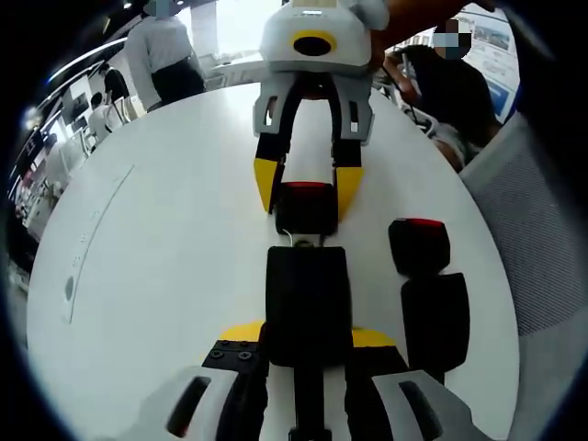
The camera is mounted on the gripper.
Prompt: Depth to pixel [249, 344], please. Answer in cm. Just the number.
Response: 7.9

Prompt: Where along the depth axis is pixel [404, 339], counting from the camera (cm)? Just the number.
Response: 11.4

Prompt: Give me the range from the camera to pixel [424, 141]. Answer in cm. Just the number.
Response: 28.4

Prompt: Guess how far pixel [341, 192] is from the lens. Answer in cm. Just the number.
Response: 15.5

